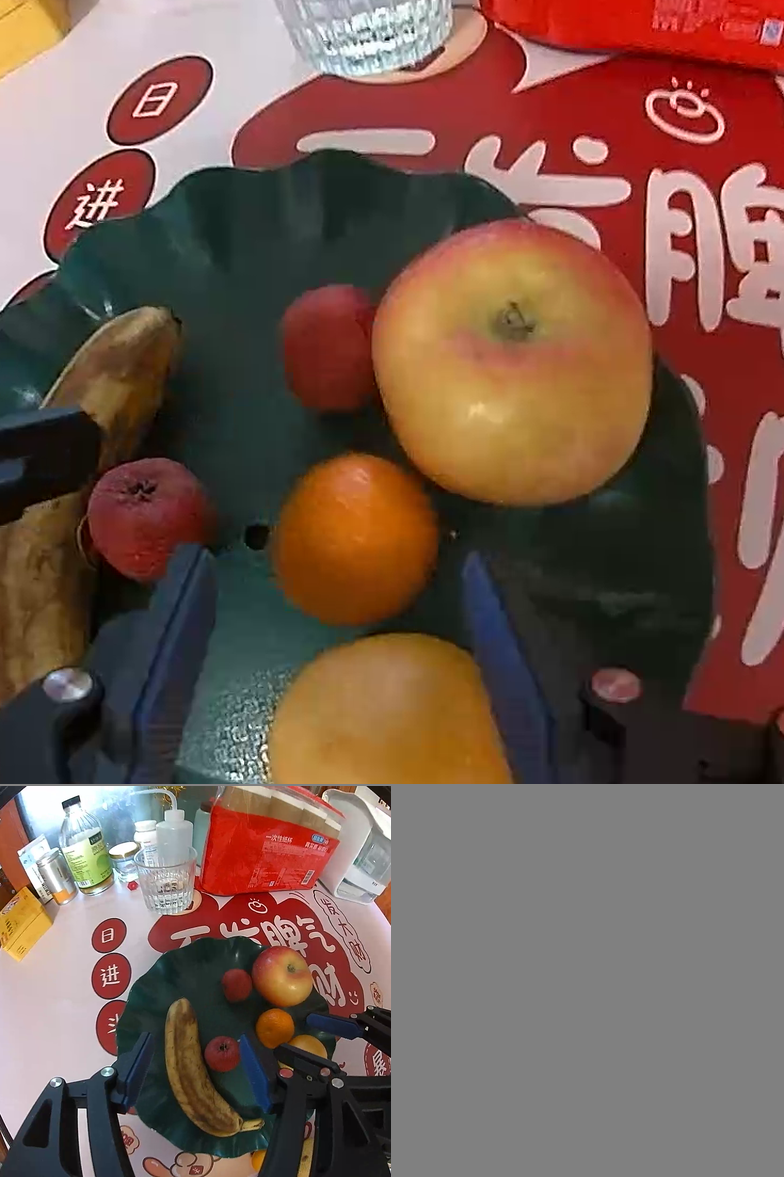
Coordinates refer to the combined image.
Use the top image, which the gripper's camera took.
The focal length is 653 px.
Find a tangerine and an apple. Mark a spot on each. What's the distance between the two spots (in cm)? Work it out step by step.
Tangerine: pixel (355, 539), depth ≈ 13.7 cm
Apple: pixel (512, 360), depth ≈ 12.5 cm
Gap across the image ≈ 4.8 cm
Depth gap = 13.7 - 12.5 = 1.2 cm
Total distance = √(gap across the image² + depth gap²) = √(4.8² + 1.2²) = 4.9 cm
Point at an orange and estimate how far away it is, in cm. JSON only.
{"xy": [387, 744], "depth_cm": 10.7}
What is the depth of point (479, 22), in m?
0.260
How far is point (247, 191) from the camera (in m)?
0.210
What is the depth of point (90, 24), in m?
0.350
